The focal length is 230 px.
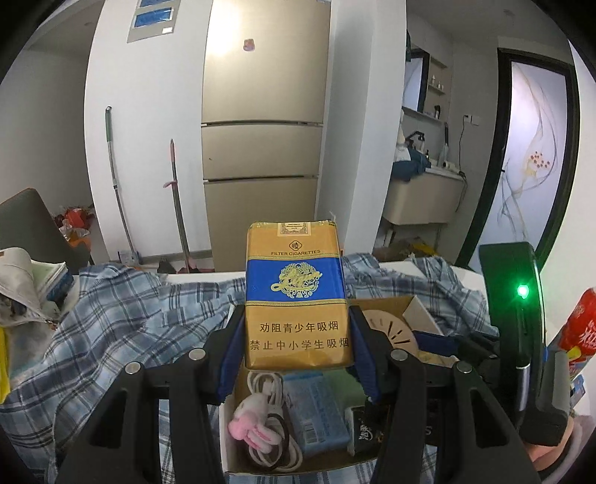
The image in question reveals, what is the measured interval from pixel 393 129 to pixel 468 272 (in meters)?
0.985

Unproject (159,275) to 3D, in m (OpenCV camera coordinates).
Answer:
(-0.228, 0.040, 0.325)

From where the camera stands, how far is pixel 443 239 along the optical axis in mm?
1903

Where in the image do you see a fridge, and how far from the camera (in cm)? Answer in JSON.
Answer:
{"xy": [265, 130], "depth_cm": 85.4}

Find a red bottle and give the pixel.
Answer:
(579, 324)

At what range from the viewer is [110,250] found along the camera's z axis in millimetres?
1337

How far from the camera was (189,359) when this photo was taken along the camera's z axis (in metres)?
0.069

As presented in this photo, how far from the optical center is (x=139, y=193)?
122.8 centimetres

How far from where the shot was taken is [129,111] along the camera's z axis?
92.7 centimetres

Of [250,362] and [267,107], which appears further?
[267,107]

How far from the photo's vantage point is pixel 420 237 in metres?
2.110

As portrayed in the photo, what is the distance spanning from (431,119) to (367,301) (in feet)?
6.709

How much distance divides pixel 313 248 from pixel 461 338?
157 millimetres

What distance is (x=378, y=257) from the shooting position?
1855mm

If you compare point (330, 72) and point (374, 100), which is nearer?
point (374, 100)

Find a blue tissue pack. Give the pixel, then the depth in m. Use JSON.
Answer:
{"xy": [317, 413], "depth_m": 0.160}

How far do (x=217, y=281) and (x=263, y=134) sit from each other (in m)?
0.744

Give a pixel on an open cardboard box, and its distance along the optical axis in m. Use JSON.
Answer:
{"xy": [417, 311], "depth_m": 0.270}

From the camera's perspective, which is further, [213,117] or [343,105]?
[343,105]

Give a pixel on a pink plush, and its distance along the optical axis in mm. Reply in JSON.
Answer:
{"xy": [257, 432], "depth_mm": 130}

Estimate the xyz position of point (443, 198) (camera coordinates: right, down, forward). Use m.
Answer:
(1.074, -0.385, 1.415)

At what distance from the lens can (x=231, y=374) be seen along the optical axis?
7.8 centimetres
